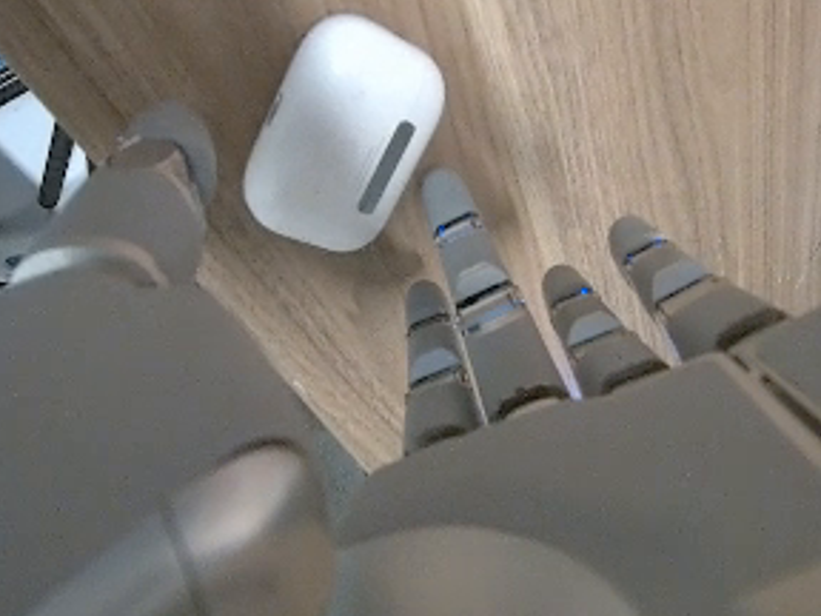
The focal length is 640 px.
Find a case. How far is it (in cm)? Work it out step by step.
Pixel: (343, 132)
Edges: (298, 240), (391, 33)
Span in pixels = √((391 − 298)² + (240 − 33)²) = 227 px
Real span ≈ 5.7 cm
Depth = focal length × real span / span in pixels = 640 × 5.7 / 227 = 16.1 cm
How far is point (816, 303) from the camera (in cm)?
41.8
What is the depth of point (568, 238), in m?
0.263
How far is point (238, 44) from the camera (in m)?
0.162
